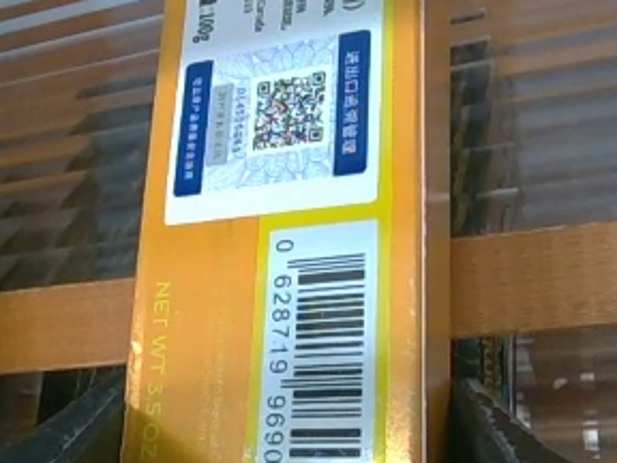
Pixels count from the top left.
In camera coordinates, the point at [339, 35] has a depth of 131 millimetres.
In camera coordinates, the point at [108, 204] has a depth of 203 millimetres.
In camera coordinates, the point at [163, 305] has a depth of 127 millimetres.
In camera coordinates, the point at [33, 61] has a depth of 225 millimetres.
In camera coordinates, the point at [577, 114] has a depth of 165 millimetres.
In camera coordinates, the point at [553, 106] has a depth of 167 millimetres.
